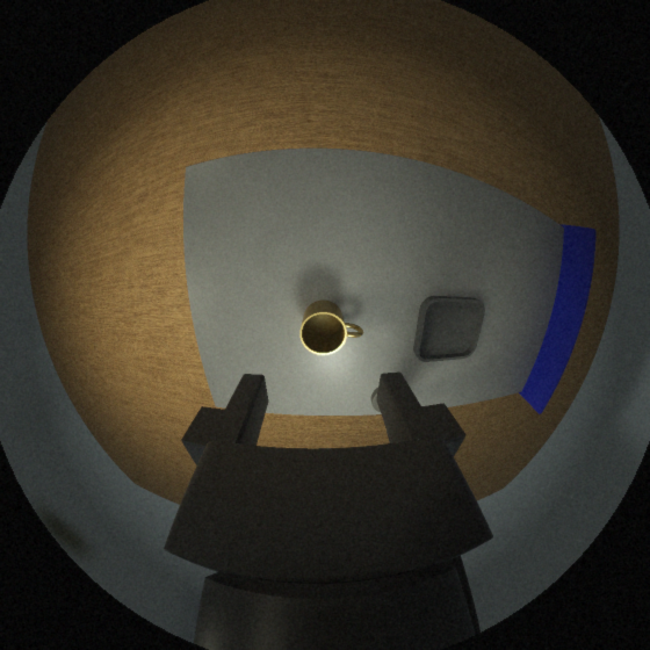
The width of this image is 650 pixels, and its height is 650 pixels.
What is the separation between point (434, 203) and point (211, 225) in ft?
1.502

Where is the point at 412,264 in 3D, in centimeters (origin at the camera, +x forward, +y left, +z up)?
(40.0, -17.8, 12.4)

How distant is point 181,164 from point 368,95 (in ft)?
3.630

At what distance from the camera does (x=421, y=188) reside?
340mm

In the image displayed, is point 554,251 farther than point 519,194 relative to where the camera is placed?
No

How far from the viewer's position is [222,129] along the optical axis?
72.3 centimetres

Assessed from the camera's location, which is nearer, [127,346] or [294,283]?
[294,283]

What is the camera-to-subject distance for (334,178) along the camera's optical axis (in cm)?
33.7

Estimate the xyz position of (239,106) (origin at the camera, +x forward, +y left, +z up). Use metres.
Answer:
(0.667, 0.470, 1.206)

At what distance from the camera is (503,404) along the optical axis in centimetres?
148.9

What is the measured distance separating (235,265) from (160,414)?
1991mm

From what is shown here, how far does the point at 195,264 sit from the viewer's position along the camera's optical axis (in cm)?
39.2

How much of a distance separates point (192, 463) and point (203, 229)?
2.633 metres

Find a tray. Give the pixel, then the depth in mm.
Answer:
[448, 327], 450 mm

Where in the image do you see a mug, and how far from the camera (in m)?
[325,327], 0.445 m

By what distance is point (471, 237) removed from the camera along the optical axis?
0.373 m

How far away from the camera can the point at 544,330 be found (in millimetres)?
463

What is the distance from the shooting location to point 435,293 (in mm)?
422
